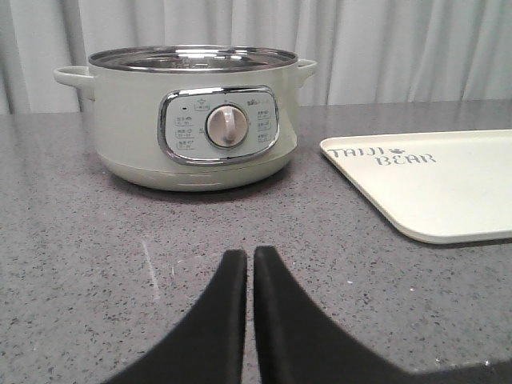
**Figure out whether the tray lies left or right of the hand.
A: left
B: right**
B: right

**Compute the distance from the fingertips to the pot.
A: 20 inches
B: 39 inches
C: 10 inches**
C: 10 inches

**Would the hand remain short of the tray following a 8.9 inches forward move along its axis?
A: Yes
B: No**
A: Yes

